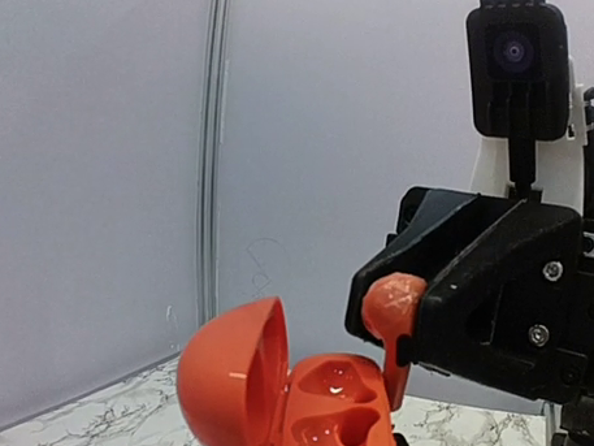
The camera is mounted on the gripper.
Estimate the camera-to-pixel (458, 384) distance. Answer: 70.2 cm
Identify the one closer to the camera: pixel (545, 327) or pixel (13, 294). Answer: pixel (545, 327)
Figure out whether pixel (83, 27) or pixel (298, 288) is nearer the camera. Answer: pixel (83, 27)
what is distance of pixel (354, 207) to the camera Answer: 80.4 cm
